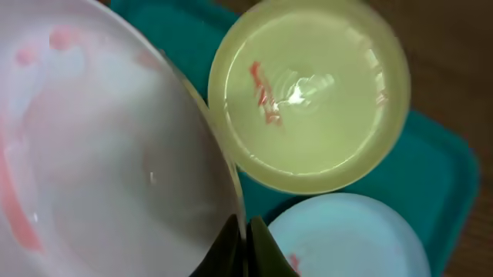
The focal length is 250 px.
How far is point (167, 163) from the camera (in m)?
0.11
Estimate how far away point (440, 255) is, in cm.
25.5
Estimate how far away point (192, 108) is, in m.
0.10
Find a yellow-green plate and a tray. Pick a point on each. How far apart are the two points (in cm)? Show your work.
Yellow-green plate: at (309, 81), depth ~ 24.6 cm
Tray: at (424, 181), depth ~ 26.0 cm
Gap in the image plane ~ 16.1 cm
Depth gap = 26.0 - 24.6 = 1.4 cm
Total distance = sqrt(gap in the image plane**2 + depth gap**2) = sqrt(16.1**2 + 1.4**2) = 16.2 cm
